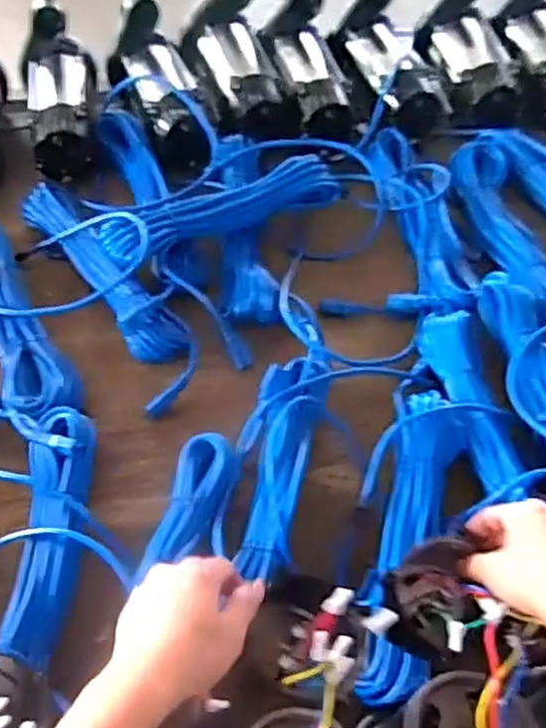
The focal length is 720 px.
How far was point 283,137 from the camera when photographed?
1.167 m

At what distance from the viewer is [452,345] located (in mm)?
934

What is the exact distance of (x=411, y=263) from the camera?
1026 mm

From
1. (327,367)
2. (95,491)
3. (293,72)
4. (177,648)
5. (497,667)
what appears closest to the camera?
(177,648)

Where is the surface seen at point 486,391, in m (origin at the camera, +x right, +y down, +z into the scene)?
(0.248, 0.038, 0.893)

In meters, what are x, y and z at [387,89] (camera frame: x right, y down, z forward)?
(0.167, -0.412, 1.215)

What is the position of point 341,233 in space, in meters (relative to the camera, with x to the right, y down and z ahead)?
(0.086, -0.168, 1.021)

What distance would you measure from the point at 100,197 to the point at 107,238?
21.5 cm

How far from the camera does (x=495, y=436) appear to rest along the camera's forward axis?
0.845 m

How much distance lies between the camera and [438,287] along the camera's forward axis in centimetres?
101.7

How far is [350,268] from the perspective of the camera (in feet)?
3.308

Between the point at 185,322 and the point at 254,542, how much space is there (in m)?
0.313

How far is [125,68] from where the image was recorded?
120.8cm

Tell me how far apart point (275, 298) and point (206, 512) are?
31.3cm

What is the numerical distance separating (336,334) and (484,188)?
1.124 ft

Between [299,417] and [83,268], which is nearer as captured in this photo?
[299,417]

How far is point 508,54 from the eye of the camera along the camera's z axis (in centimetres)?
133.0

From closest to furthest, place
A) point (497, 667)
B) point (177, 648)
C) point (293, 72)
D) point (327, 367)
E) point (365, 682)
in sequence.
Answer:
point (177, 648) < point (497, 667) < point (365, 682) < point (327, 367) < point (293, 72)

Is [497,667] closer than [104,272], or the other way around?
[497,667]

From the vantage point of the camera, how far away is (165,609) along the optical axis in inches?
17.44

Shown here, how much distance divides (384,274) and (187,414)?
33.4 cm

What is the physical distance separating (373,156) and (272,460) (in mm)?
624

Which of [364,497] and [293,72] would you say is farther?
[293,72]
